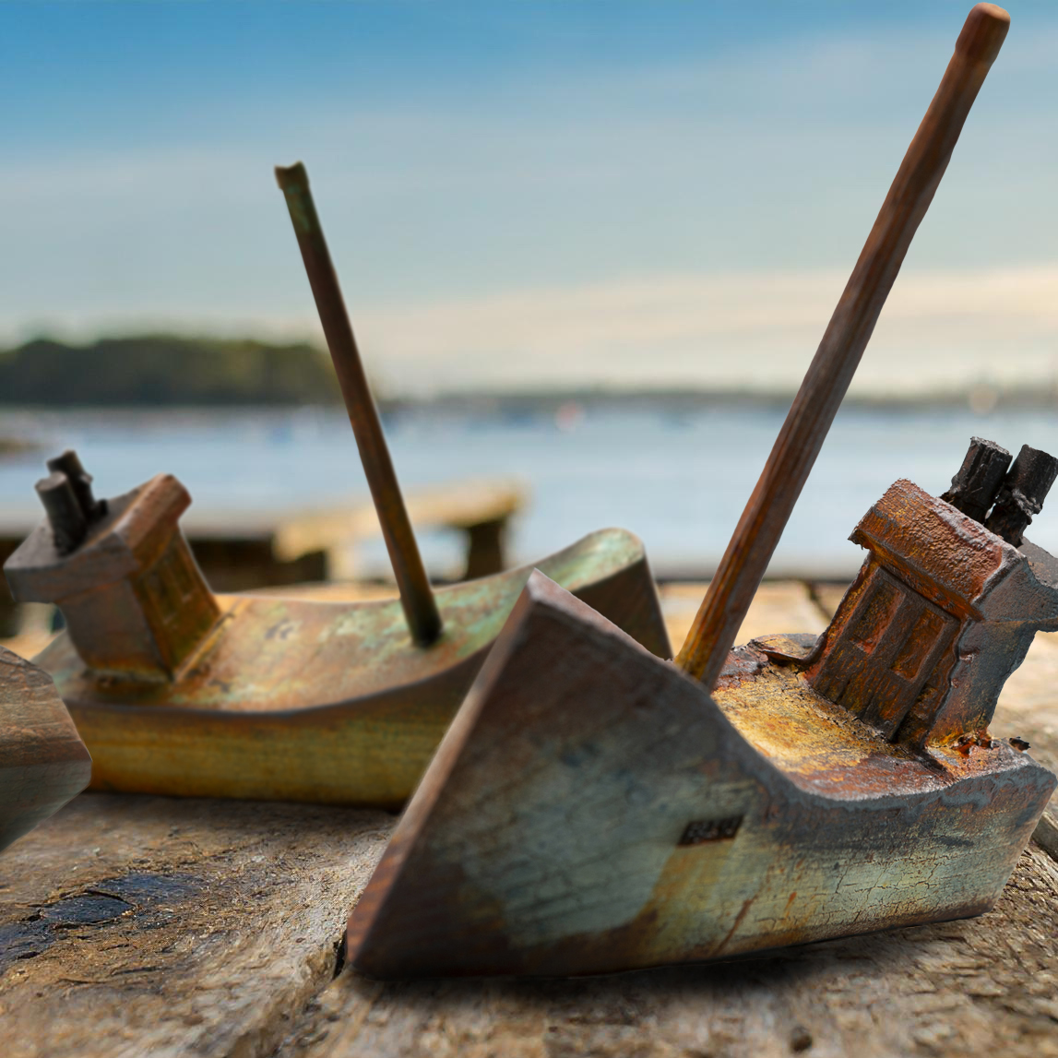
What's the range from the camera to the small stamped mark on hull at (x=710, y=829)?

roughly 0.202 m

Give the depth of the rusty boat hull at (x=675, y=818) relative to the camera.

roughly 0.199 m

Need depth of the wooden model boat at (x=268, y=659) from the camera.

roughly 0.315 m

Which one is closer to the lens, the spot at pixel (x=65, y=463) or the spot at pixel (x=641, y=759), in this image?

the spot at pixel (x=641, y=759)

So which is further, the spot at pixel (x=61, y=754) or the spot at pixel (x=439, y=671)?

the spot at pixel (x=439, y=671)

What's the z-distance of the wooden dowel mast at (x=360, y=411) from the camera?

roughly 0.285 m

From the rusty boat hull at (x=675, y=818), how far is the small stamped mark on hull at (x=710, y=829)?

roughly 0.007 m

